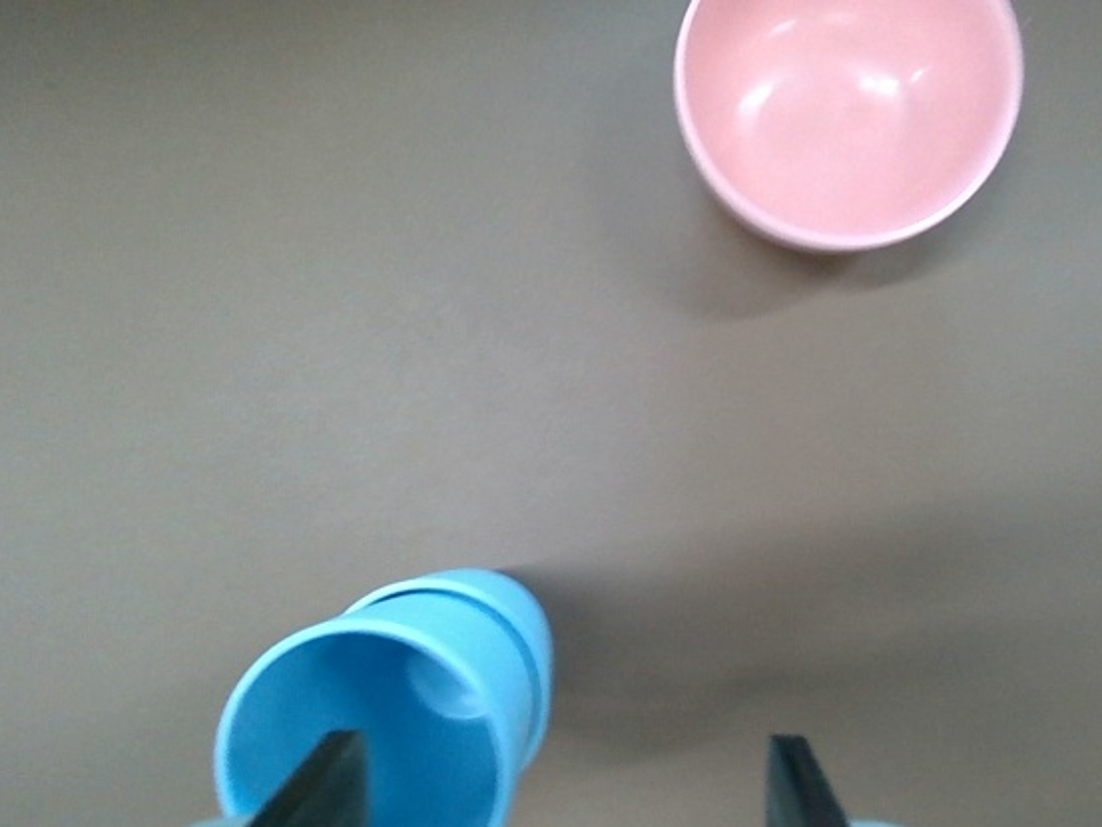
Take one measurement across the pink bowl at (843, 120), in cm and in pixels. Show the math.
Actual size ≈ 13.2 cm
Opposite edges: (680, 125), (1013, 125)
Apparent size = 1013 − 680 = 333 px
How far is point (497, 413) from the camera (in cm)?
35.9
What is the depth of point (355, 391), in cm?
35.9
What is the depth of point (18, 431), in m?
0.36
